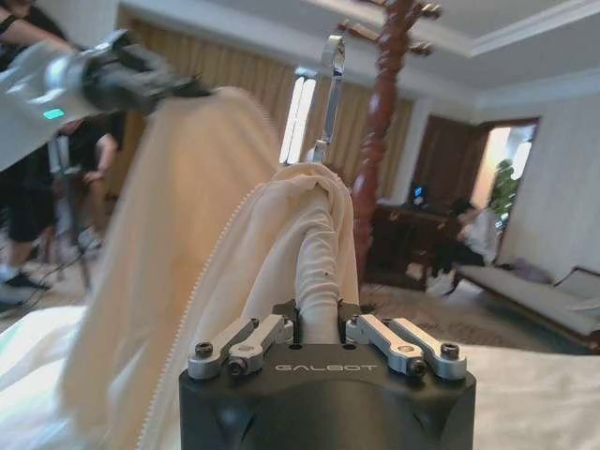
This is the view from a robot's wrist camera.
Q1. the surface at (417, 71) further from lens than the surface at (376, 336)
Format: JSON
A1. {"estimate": true}

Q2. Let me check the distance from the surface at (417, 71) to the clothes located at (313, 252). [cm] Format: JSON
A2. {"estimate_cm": 488}

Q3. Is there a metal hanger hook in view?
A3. Yes, there is.

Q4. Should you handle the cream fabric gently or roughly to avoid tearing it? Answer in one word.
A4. Gently

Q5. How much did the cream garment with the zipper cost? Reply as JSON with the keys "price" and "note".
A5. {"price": null, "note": "The price can't be told from the photo."}

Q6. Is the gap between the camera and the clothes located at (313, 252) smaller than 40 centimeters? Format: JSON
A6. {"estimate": true}

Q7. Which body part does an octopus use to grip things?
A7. An octopus grips things with the suckers on its arms.

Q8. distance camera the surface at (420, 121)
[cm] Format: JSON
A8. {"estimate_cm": 474}

